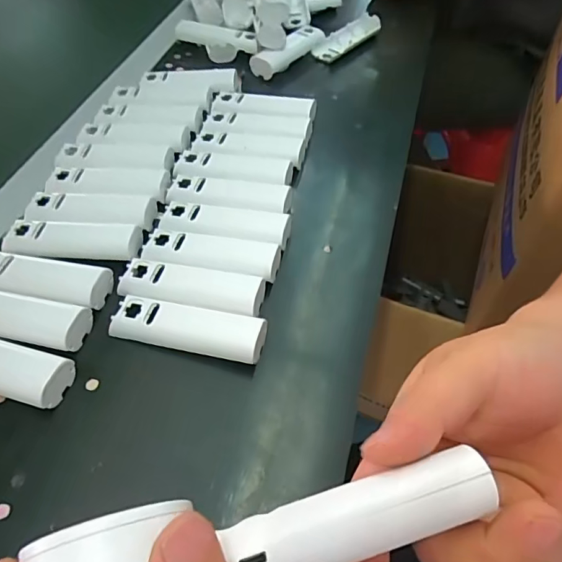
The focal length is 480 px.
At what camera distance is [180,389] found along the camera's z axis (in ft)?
0.994

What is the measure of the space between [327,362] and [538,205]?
0.320 meters

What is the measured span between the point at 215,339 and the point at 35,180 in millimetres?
233

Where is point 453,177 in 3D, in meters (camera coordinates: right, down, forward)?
(0.346, -0.207, 0.974)

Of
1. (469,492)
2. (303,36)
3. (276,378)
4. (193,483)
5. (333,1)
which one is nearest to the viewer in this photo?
(469,492)

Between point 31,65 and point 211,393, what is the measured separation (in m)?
0.864

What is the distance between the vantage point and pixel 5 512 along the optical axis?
250mm

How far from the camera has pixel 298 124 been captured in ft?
1.510

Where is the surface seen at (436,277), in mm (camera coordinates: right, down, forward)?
(391, -8, 1211)

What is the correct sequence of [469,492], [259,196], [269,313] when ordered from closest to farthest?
[469,492] < [269,313] < [259,196]

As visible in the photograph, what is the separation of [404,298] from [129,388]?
37.75 inches

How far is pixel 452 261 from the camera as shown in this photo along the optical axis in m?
1.171

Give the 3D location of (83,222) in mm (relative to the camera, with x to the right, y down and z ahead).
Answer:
(-158, -46, 377)

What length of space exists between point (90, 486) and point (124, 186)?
0.241 m

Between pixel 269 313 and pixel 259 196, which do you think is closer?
pixel 269 313

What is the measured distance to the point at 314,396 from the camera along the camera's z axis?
296mm

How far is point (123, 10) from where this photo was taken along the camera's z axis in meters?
0.833

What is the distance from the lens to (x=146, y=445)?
0.279 m

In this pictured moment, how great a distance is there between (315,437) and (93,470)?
0.423 feet

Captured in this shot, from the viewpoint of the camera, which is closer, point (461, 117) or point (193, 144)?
point (193, 144)

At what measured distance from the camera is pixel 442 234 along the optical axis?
43.76 inches

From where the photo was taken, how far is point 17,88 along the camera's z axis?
35.78 inches

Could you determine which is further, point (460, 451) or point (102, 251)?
point (102, 251)
